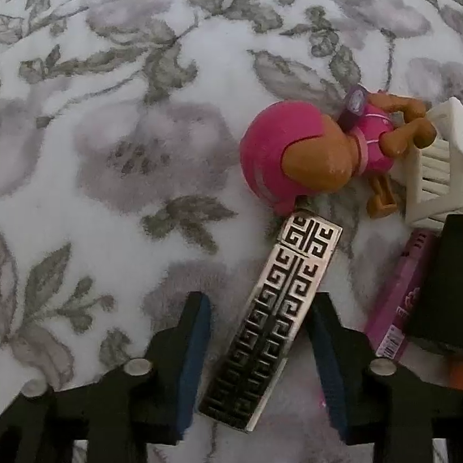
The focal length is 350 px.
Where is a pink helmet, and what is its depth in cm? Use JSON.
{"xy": [290, 121], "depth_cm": 10.7}
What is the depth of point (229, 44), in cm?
16.2
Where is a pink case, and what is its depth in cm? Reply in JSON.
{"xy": [397, 298], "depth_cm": 11.6}
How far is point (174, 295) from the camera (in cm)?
12.3
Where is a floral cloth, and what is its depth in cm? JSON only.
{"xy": [22, 178], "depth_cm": 13.5}
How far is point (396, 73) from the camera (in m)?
0.162
